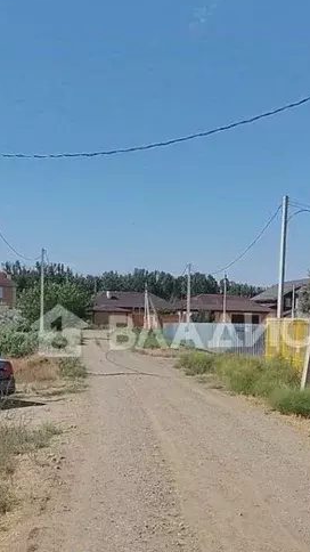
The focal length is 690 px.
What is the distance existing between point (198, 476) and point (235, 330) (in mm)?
27363

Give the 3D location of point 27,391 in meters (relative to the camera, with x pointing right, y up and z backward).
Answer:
(-3.15, -2.87, -17.11)

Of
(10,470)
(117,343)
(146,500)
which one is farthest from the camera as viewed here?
(117,343)

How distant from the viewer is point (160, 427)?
11185 mm

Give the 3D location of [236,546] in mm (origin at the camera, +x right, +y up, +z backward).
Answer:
(619, -2056, -5117)

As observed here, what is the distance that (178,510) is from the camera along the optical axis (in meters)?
6.16

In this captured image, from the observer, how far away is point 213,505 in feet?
20.7

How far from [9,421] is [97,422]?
4.93 feet

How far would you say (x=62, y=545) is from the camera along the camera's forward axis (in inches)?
203

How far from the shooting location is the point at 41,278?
4806cm

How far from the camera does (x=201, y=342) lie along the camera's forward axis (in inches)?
1581

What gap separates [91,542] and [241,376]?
39.0 ft

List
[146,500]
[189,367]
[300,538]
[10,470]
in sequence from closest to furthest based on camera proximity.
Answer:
[300,538] < [146,500] < [10,470] < [189,367]

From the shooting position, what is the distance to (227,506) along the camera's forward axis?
627cm

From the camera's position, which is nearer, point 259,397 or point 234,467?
point 234,467

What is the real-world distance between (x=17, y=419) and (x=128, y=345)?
35.3 meters

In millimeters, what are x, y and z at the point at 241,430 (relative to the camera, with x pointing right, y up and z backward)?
(1370, -2458, -10866)

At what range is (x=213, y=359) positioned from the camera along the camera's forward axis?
77.0 ft

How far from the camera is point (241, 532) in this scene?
549cm

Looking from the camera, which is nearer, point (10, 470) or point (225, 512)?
point (225, 512)

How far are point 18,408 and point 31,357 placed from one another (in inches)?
500

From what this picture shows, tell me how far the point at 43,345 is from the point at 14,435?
74.3 ft

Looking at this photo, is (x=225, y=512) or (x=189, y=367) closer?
(x=225, y=512)
